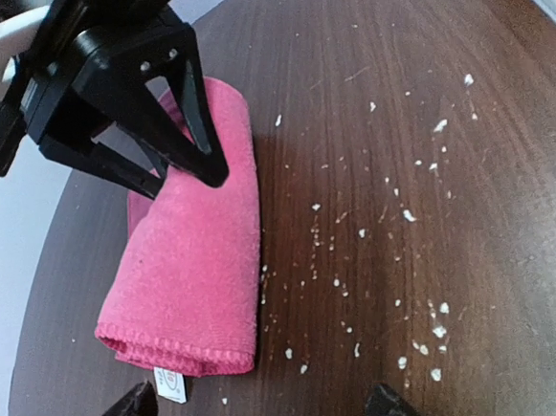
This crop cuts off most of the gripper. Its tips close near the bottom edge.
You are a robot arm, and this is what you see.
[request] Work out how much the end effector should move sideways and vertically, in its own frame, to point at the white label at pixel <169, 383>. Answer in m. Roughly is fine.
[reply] 0.05m to the left and 0.06m down.
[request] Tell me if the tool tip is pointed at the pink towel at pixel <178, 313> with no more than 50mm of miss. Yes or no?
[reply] Yes.
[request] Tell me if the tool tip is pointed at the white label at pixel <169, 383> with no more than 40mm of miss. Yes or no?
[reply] No.
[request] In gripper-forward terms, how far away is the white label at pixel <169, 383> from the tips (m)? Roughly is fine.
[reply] About 0.05m.
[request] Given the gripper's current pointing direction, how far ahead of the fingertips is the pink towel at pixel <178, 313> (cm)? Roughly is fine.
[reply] About 3cm.
